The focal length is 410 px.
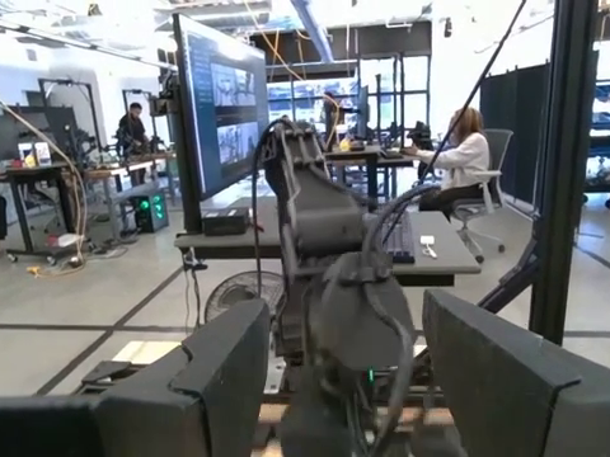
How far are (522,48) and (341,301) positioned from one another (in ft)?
17.95

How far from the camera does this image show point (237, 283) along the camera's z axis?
2010 millimetres

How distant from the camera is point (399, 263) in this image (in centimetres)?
102.0

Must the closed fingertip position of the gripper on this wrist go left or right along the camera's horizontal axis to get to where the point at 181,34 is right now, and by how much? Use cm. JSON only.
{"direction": "left", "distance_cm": 28.0}

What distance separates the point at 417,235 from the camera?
1222mm

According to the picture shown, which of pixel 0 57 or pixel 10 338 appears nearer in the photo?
pixel 10 338

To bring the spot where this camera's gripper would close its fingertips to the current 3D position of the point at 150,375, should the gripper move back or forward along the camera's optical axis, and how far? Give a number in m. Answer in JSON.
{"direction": "back", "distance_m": 0.046}

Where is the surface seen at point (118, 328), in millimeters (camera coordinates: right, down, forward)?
(-1212, 650, 2661)

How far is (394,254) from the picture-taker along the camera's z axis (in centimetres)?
104.4

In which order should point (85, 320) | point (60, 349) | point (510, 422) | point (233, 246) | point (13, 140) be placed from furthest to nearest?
point (13, 140) > point (85, 320) > point (60, 349) > point (233, 246) > point (510, 422)

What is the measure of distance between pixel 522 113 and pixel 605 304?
2493 millimetres

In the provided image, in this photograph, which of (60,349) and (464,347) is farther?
(60,349)

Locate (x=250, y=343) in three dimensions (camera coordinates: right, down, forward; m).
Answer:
(-0.011, 0.023, 0.083)

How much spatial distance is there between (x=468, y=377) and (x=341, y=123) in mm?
3557

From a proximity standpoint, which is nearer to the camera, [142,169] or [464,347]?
[464,347]

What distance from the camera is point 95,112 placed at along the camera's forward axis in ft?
16.38

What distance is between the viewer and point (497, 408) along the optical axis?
0.07m

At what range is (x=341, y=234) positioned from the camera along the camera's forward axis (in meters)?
0.35

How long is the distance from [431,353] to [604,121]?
5410mm

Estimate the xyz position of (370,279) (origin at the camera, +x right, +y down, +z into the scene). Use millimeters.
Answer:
(43, 34, 269)

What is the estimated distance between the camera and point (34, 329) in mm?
2690

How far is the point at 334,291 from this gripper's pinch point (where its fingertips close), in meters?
0.16

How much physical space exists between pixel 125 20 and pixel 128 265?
3110mm

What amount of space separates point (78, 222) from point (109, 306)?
1.58 m

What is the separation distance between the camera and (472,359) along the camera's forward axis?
0.08m

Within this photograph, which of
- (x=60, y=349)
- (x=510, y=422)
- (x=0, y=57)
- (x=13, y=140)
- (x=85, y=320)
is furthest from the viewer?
(x=0, y=57)

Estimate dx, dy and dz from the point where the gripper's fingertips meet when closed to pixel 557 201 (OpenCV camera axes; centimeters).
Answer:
(31.6, -5.5, 41.9)
